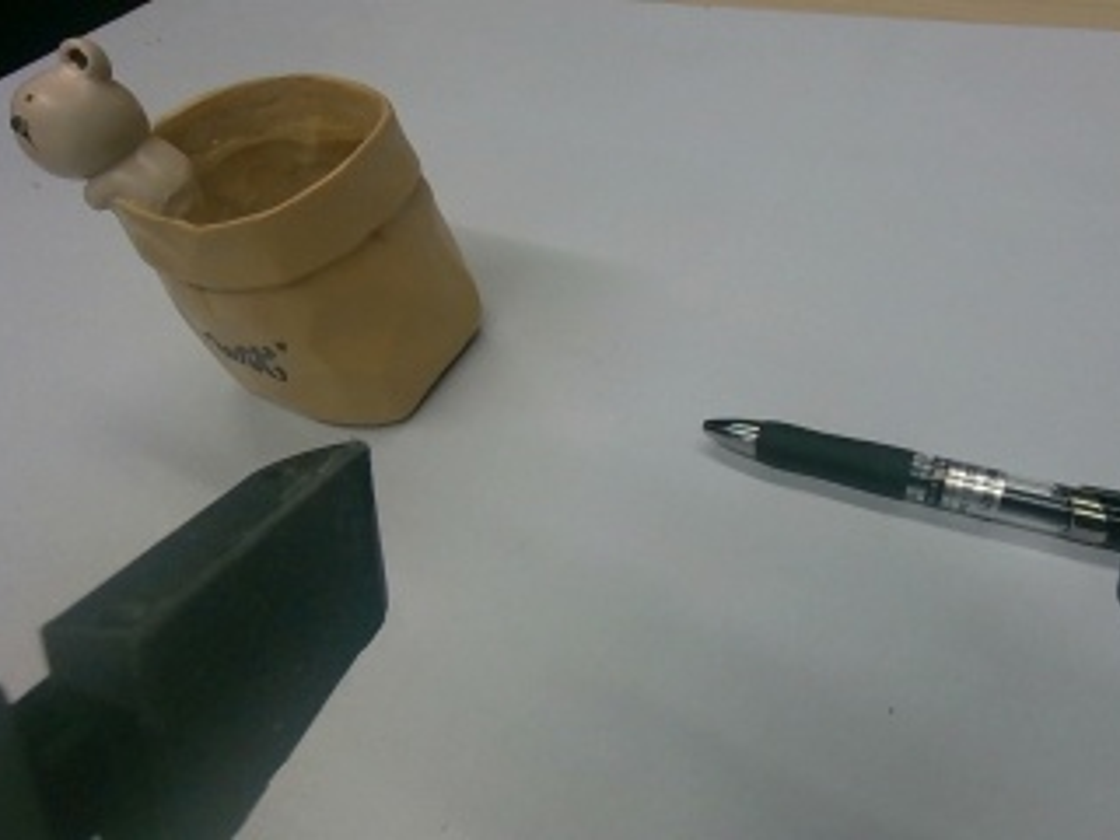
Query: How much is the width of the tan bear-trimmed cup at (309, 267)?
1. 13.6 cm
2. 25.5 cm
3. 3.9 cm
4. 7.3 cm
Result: 4
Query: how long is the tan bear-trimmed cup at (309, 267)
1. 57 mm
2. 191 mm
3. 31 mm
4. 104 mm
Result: 4
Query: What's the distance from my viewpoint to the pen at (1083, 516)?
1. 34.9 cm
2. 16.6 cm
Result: 2
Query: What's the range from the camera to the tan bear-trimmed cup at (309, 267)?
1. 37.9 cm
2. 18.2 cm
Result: 2
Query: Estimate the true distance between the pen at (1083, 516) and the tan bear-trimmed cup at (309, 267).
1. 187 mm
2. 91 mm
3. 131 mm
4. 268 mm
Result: 1
